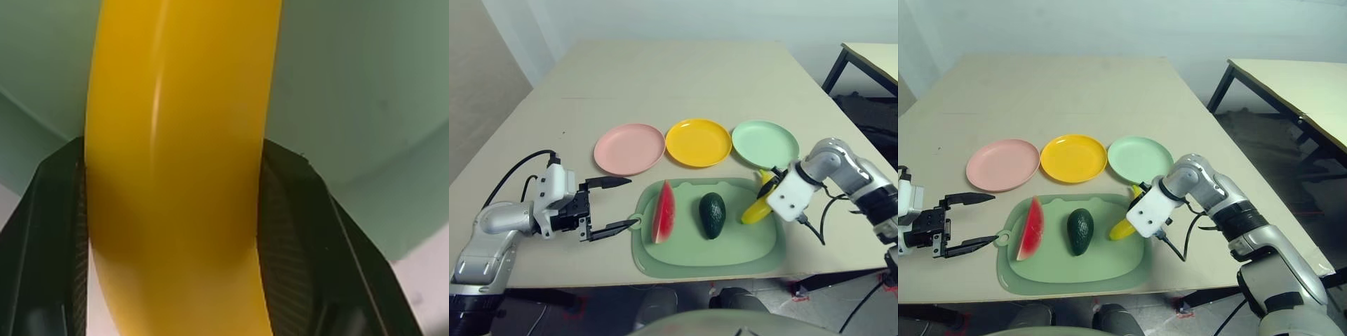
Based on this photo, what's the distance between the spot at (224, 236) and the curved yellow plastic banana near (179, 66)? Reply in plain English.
My estimate is 3.7 cm.
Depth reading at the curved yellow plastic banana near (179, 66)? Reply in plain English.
The curved yellow plastic banana near (179, 66) sits about 10.4 cm away.
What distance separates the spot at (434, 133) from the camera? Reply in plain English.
That's 16.9 cm.
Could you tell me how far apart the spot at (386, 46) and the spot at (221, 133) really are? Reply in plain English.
Just about 6.5 cm.
